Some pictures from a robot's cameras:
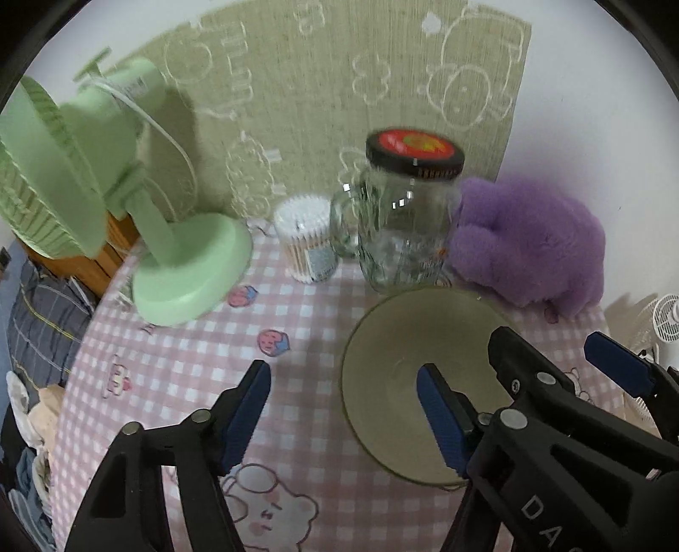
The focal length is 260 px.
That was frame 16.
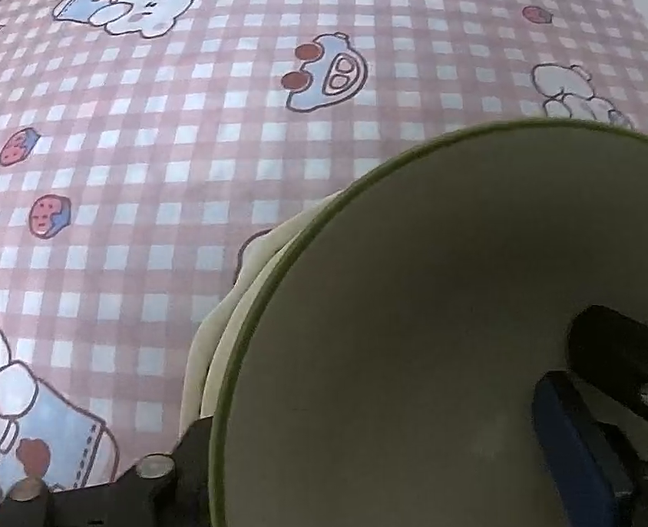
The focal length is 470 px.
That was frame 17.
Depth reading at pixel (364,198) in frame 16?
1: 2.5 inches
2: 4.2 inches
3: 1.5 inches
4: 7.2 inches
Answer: 4
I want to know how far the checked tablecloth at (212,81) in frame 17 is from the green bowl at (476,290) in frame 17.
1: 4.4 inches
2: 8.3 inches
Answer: 2
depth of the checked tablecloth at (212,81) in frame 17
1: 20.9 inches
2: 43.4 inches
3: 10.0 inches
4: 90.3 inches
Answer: 3
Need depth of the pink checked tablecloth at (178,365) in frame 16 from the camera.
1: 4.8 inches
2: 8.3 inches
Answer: 2
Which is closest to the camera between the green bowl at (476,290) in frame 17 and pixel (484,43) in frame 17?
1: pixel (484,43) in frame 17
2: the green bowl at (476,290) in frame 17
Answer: 2
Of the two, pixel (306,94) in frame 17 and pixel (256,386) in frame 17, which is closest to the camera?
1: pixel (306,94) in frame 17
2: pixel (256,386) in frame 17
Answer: 2
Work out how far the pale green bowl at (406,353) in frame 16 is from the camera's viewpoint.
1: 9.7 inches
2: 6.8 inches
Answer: 2
